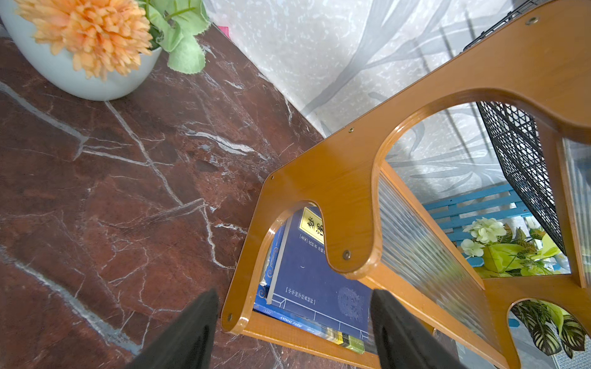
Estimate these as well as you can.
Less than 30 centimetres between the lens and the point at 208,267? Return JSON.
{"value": true}
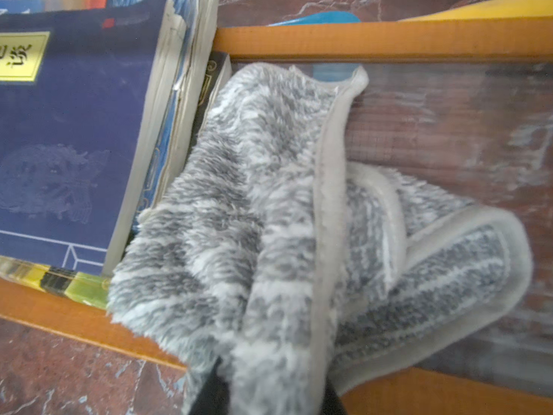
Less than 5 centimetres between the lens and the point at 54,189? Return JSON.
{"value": false}
